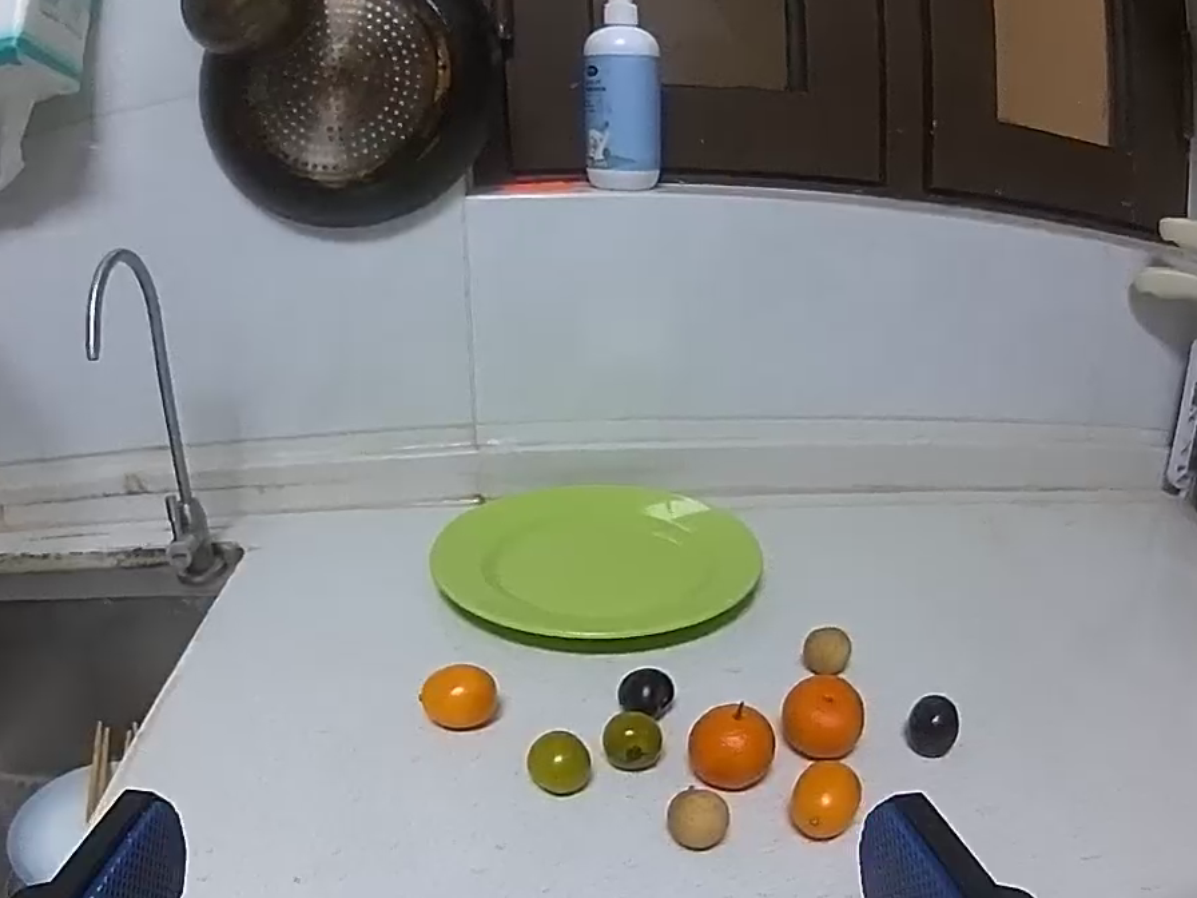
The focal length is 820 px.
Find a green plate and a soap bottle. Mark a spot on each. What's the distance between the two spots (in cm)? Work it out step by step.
Green plate: at (580, 559), depth: about 56.6 cm
Soap bottle: at (624, 119), depth: about 55.6 cm
Offset across the image: about 33.6 cm
Depth offset = 56.6 - 55.6 = 1.0 cm
Total distance = sqrt(offset across the image^2 + depth offset^2) = sqrt(33.6^2 + 1.0^2) = 33.6 cm
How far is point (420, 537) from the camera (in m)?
0.619
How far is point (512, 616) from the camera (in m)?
0.477
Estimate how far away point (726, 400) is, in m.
0.654
